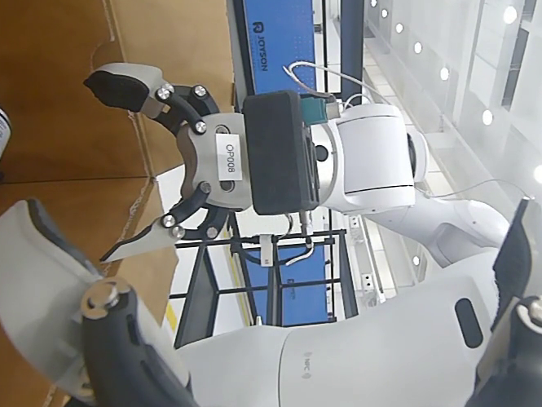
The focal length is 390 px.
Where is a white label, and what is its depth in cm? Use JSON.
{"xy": [227, 144], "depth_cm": 28.8}
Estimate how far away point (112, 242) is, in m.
0.313
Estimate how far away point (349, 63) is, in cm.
113.1
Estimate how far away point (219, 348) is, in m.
0.603
